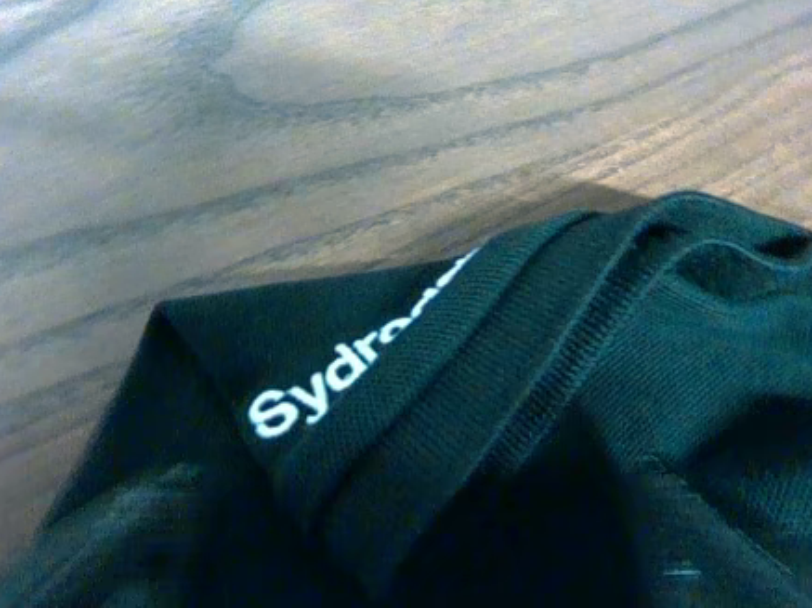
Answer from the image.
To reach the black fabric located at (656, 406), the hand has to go right.
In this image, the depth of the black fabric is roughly 10.4 centimetres.
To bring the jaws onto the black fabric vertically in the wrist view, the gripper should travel 0.6 centimetres up.
